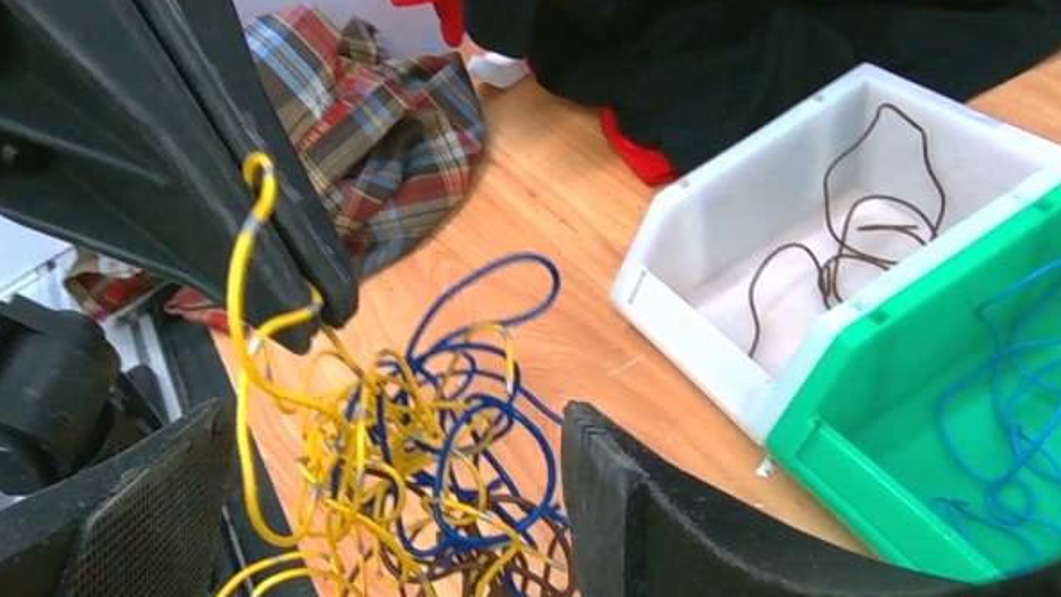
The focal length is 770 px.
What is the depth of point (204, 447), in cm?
12.6
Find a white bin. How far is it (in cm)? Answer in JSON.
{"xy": [743, 208], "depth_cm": 42.2}
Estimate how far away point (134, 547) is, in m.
0.096
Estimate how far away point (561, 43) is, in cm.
56.2
